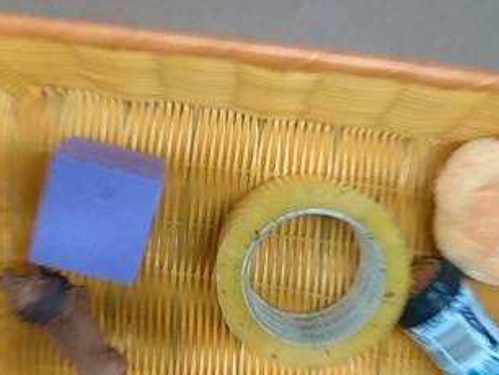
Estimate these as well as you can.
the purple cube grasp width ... 6.0 centimeters
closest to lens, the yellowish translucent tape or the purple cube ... The purple cube
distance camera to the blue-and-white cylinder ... 37.6 centimeters
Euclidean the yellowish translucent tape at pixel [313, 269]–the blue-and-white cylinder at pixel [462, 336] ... 9.8 centimeters
